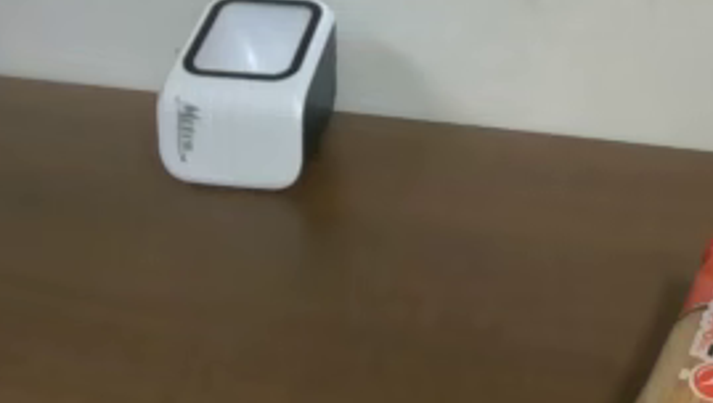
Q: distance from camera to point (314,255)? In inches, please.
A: about 18.9 inches
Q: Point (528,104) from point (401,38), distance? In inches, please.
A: about 4.1 inches
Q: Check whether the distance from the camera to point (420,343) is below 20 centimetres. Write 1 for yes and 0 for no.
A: 0
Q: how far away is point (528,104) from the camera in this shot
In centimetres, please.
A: about 62.2 centimetres
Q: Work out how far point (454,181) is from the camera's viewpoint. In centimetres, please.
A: about 55.6 centimetres
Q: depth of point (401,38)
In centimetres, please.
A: about 63.0 centimetres
